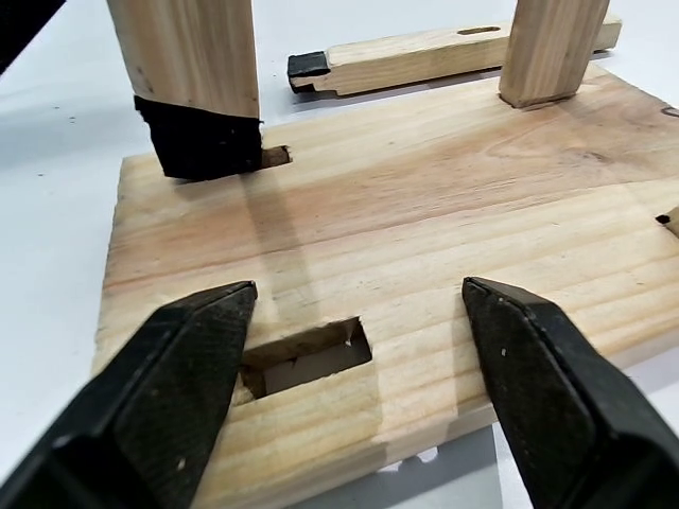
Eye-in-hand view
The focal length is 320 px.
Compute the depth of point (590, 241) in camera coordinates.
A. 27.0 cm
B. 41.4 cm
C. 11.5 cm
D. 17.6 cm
C.
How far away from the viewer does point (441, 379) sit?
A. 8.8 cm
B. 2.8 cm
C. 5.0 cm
A.
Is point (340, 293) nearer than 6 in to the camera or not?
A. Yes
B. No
A.
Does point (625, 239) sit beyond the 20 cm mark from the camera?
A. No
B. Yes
A.
